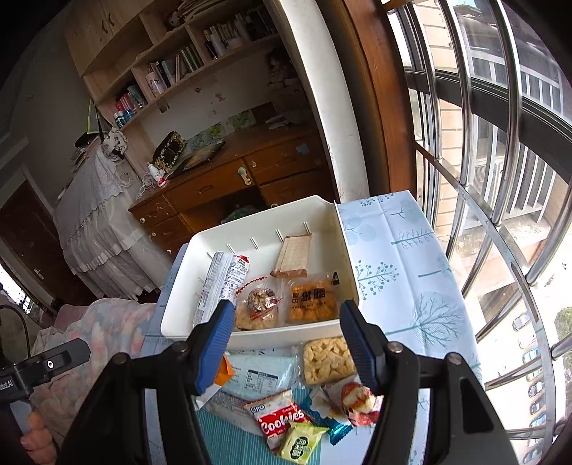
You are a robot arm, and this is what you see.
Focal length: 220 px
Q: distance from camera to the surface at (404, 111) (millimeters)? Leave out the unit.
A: 430
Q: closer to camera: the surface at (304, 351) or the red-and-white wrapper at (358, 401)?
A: red-and-white wrapper at (358, 401)
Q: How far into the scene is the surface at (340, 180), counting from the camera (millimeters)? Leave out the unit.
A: 655
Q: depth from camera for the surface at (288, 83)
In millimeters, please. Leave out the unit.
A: 928
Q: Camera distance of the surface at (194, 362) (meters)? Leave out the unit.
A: 0.07
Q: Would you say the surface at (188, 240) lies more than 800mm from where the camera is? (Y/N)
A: Y
